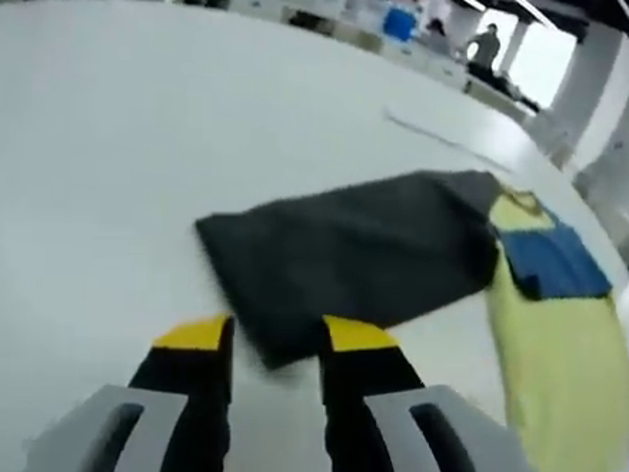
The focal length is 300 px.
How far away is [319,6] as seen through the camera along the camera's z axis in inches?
68.76

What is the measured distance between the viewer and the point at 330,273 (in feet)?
0.55

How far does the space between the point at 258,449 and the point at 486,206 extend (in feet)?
1.05

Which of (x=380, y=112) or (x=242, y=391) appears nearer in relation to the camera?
(x=242, y=391)

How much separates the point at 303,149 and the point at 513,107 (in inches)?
120.18

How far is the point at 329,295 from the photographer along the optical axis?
0.521ft

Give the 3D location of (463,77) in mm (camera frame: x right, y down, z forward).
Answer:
(1305, -1242, 2063)

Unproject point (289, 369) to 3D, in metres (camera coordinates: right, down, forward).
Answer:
(-0.010, 0.062, 0.129)

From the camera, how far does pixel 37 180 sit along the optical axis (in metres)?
0.14

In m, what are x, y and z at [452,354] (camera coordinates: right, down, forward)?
(0.086, 0.074, 0.163)

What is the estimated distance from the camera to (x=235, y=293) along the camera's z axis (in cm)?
14.5

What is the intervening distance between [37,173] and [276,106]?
0.25 metres

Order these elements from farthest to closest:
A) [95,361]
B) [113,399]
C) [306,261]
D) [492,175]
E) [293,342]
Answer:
[492,175] → [306,261] → [293,342] → [95,361] → [113,399]

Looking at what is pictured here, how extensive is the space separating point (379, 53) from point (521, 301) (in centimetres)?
223.8

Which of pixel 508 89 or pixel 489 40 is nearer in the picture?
pixel 508 89

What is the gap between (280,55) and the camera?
485 millimetres

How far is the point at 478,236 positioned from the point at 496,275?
0.04m

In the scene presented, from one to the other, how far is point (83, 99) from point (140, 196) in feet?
0.54

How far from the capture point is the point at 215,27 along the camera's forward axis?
0.54 meters

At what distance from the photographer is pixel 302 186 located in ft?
0.73

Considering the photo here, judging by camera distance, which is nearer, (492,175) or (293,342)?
(293,342)

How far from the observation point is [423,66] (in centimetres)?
198.4

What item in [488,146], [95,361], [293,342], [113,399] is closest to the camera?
[113,399]
